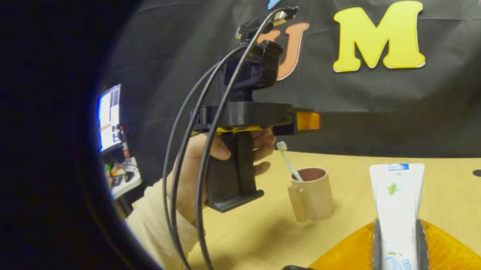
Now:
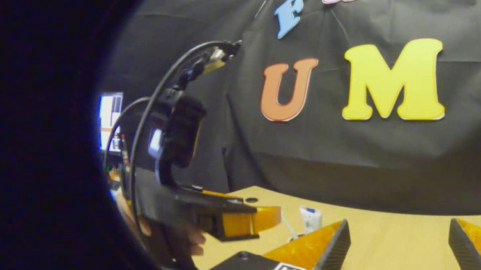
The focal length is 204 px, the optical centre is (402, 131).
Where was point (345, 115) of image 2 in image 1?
[336, 68]
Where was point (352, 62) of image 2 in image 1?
[341, 23]
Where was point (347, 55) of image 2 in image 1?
[336, 17]
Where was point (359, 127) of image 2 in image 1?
[349, 77]
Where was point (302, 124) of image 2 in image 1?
[296, 79]
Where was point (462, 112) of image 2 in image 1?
[441, 61]
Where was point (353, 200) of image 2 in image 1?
[345, 144]
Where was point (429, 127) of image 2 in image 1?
[412, 74]
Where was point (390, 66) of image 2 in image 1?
[376, 24]
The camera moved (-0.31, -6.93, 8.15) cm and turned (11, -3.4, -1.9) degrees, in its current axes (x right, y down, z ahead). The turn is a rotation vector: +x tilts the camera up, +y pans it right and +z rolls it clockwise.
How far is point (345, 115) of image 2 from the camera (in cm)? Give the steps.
In image 1: (336, 68)
Lens distortion: too large to triangulate
Depth ≈ 68.4 cm
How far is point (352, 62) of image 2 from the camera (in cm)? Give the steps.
In image 1: (341, 23)
Lens distortion: too large to triangulate
Depth ≈ 69.2 cm
